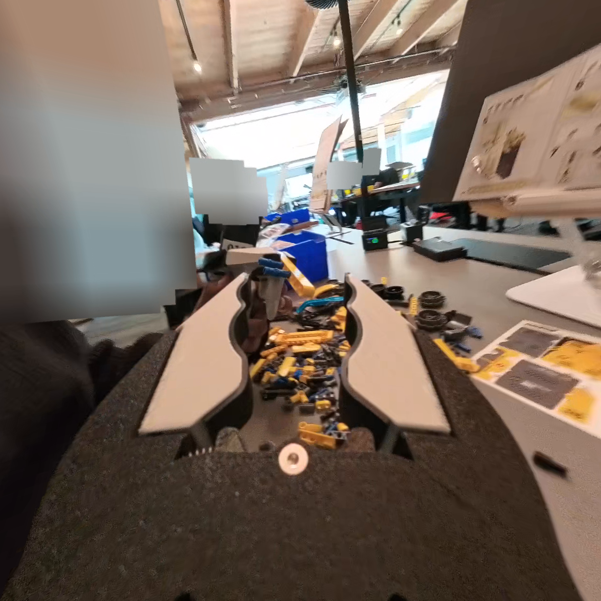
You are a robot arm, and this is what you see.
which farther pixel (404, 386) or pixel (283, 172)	pixel (283, 172)
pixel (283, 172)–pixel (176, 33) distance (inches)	131
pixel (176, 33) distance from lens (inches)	142
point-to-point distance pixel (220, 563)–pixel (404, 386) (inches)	2
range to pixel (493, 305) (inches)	14
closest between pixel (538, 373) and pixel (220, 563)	pixel (220, 563)
